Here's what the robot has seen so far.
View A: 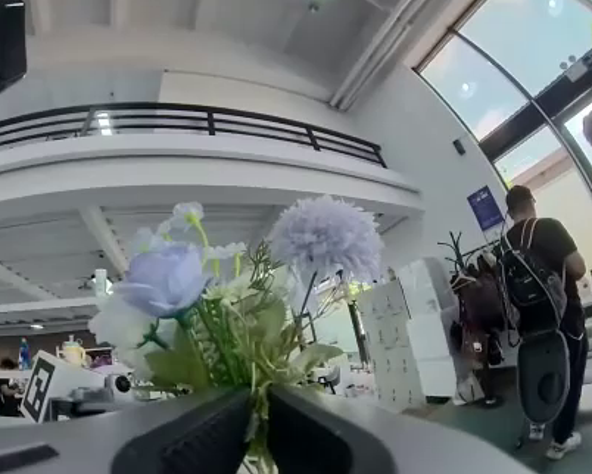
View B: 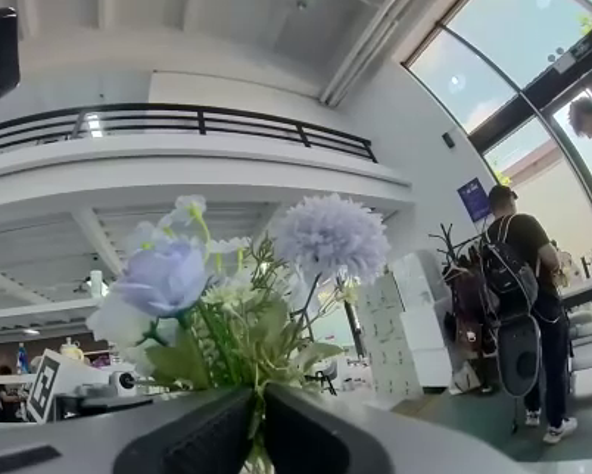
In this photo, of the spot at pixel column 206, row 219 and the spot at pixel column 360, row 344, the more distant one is the spot at pixel column 360, row 344.
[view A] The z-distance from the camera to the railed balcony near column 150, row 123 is 211 cm.
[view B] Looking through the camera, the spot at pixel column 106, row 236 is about 205 cm away.
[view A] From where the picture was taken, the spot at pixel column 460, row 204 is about 265 cm away.
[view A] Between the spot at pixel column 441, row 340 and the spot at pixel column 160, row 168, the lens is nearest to the spot at pixel column 160, row 168.
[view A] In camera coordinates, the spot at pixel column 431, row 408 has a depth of 205 cm.
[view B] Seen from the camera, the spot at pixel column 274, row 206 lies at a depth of 249 cm.
